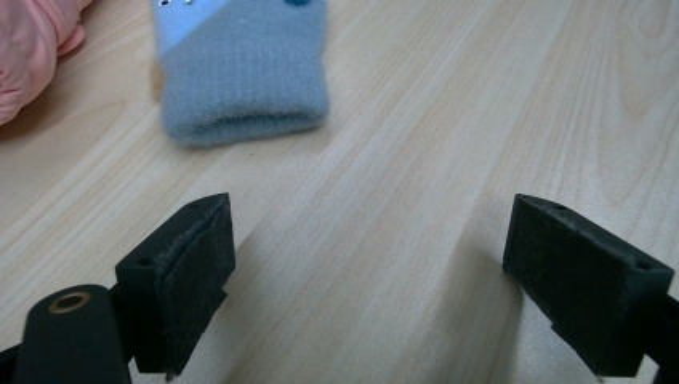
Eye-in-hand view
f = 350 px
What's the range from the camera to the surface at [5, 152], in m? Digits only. 0.122
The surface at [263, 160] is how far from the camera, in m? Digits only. 0.121
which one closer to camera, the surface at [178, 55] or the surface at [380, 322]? surface at [380, 322]
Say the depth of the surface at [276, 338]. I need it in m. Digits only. 0.095
